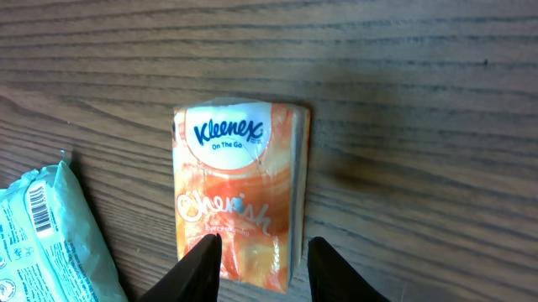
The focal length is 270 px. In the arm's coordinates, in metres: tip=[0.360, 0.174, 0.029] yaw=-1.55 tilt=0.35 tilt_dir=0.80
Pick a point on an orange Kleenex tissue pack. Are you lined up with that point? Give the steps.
Orange Kleenex tissue pack: at (239, 193)
Spot straight below the gripper: (273, 236)
Offset right in the image ≈ -0.013 m
Offset up in the image ≈ 0.016 m
Image right, in the arm's axes = (cos(yaw), sin(yaw)) = (cos(-1.55), sin(-1.55)) = (0.021, -1.000)
Image up, in the arm's axes = (-sin(yaw), cos(yaw)) = (1.000, 0.021)
Move = offset right × image right + offset up × image up = -0.013 × (0.021, -1.000) + 0.016 × (1.000, 0.021) = (0.016, 0.013) m
Target = tip + move = (0.360, 0.174) + (0.016, 0.013) = (0.376, 0.187) m
Length of the move = √(0.016² + 0.013²) = 0.021 m
Lined up (within 0.02 m)? 0.021 ≥ 0.02, so no
